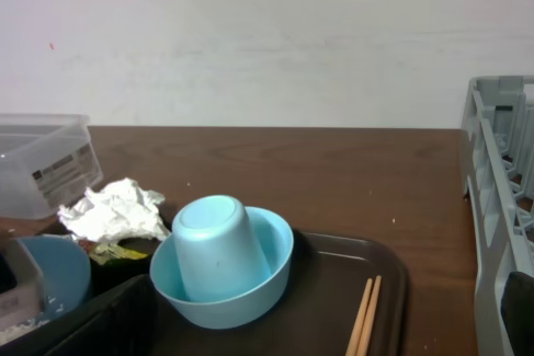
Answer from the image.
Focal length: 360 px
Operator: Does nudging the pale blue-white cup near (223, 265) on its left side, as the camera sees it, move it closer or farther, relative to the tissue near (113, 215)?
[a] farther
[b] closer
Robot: [a]
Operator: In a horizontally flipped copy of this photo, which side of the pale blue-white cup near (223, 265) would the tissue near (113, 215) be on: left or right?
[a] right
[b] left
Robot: [a]
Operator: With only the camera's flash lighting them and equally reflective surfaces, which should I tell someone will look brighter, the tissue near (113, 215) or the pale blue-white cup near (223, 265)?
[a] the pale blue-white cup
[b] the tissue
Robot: [a]
